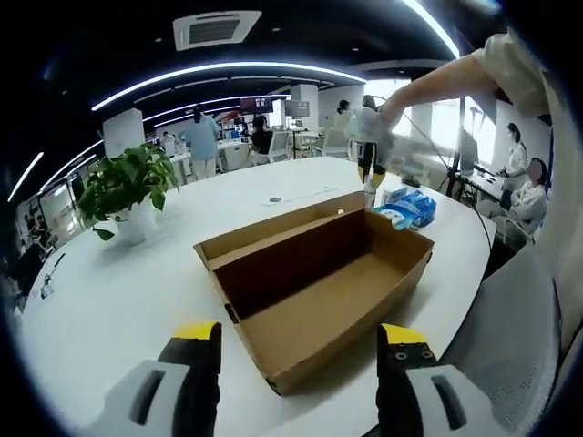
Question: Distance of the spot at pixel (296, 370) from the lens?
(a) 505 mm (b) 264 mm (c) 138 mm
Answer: (c)

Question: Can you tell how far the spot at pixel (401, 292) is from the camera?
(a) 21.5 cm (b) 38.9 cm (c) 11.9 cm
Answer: (a)

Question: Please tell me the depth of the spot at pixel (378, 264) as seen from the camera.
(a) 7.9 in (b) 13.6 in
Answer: (b)

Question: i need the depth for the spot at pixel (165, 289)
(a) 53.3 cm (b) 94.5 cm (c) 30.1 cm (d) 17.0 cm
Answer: (c)

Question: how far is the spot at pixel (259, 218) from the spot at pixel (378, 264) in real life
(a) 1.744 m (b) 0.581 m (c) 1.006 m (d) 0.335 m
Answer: (d)

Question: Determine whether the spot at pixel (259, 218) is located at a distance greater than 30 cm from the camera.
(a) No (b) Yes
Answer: (b)

